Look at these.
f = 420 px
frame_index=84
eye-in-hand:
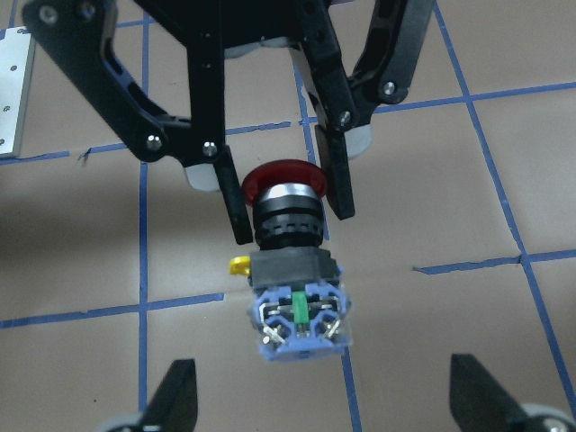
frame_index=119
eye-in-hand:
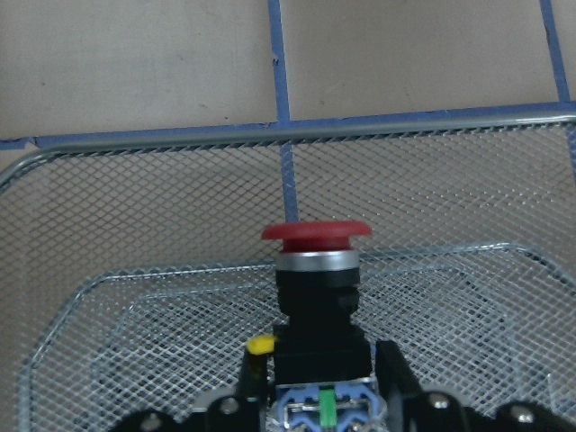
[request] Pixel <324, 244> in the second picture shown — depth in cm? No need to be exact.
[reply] About 16 centimetres from the camera.
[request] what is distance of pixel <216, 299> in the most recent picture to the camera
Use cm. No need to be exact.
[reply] 28 centimetres from the camera.
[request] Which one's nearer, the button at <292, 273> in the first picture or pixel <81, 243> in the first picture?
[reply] The button at <292, 273> in the first picture is nearer the lens.
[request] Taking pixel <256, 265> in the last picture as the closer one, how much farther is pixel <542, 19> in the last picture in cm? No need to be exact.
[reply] Just about 5 centimetres.
